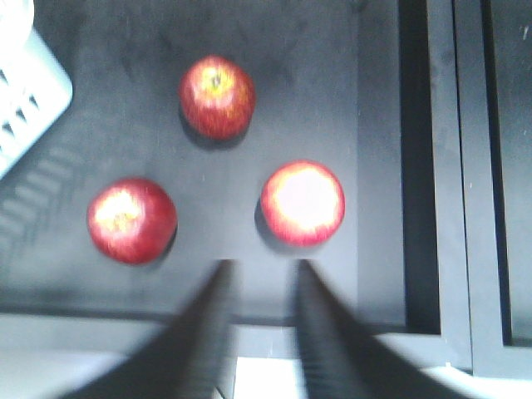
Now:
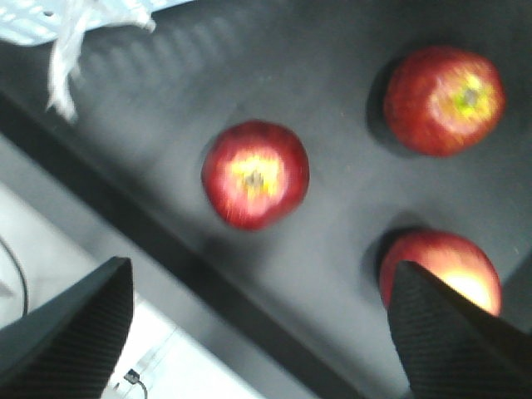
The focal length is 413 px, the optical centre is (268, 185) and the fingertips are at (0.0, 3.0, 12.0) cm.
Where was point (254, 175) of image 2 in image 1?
[118, 213]
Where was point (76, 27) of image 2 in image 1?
out of view
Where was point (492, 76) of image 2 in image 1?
[217, 60]
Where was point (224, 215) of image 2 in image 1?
[118, 253]
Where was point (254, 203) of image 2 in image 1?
[129, 229]
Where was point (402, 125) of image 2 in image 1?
[201, 125]
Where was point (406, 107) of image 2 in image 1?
[192, 112]
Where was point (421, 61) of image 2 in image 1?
[181, 83]
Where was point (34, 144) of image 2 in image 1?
out of view
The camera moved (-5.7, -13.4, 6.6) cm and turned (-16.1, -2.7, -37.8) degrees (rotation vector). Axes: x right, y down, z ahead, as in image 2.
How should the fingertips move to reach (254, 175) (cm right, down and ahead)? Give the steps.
Match in image 1: (118, 213)
Lens distortion: small
With the camera's turn undone = (118, 213) rotated by (16.1, 2.7, 37.8) degrees = (184, 8)
Parallax in y = 8 - 175 = -167 px
Pixels from centre = 8 - 185 = -177 px
Depth = (focal length * move down - pixels from centre * move ahead) / parallax = (413 * (-13.4) - (-177) * 6.6) / (-167) = (-5534.2 - (-1168.2)) / (-167) = -4366 / (-167) = 26.1 cm
Right of the camera = (x - centre x) * depth / focal length = (254 - 268) * 26.1 / 413 = -0.9 cm
Down from the camera = (y - centre y) * depth / focal length = (175 - 185) * 26.1 / 413 = -0.6 cm
From the fingertips = (right, down, depth) - fingertips = (-0.9, -0.6, 26.1) - (0.0, 3.0, 12.0) = (-0.9, -3.6, 14.1) cm
If I closed now, would that point be between the fingertips? no
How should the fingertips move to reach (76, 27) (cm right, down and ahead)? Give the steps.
Match in image 1: out of view, so can't triangulate
Estimated depth: about 17.9 cm
Right of the camera = (x - centre x) * depth / focal length = (76 - 268) * 17.9 / 413 = -8.3 cm
Down from the camera = (y - centre y) * depth / focal length = (27 - 185) * 17.9 / 413 = -6.8 cm
From the fingertips = (right, down, depth) - fingertips = (-8.3, -6.8, 17.9) - (0.0, 3.0, 12.0) = (-8.3, -9.8, 5.9) cm
If I closed now, would that point be between the fingertips? no
